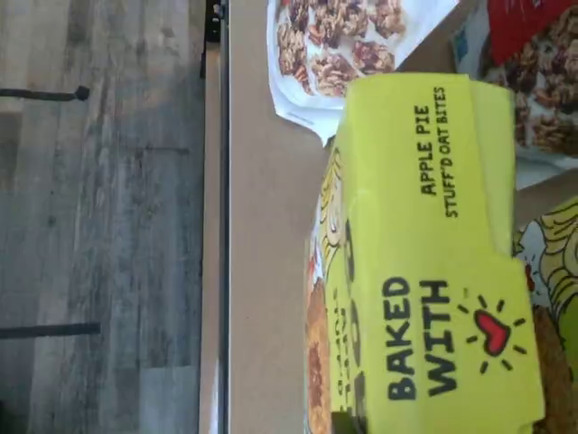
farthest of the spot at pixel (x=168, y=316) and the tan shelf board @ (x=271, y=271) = the spot at pixel (x=168, y=316)
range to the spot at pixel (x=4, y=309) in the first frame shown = 0.932 metres
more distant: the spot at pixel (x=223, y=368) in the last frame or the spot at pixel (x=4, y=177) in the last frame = the spot at pixel (x=4, y=177) in the last frame
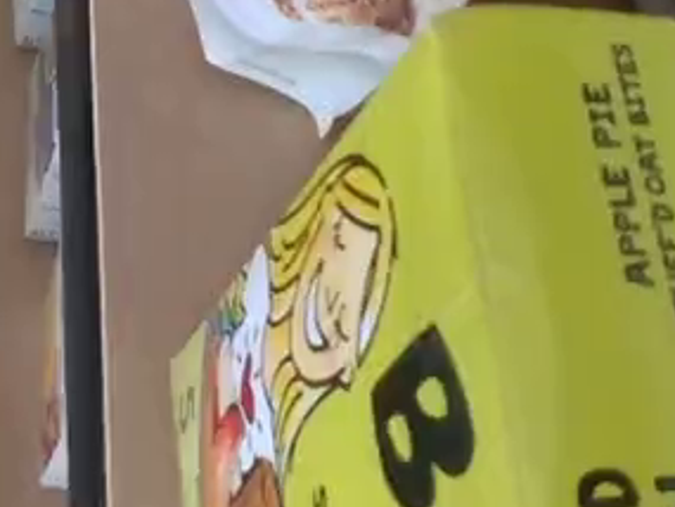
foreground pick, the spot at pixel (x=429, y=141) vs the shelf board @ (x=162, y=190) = the spot at pixel (x=429, y=141)
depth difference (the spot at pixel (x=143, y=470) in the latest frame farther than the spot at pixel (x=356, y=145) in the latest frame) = 0.098 metres
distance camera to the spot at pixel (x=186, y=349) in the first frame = 0.965 metres
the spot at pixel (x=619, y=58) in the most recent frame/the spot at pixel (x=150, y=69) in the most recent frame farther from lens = the spot at pixel (x=150, y=69) in the most recent frame
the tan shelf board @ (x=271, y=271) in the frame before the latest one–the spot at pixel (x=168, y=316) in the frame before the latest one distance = 0.733 metres
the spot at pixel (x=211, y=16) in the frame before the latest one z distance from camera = 1.039 metres
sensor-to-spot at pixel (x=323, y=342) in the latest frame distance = 0.216 metres
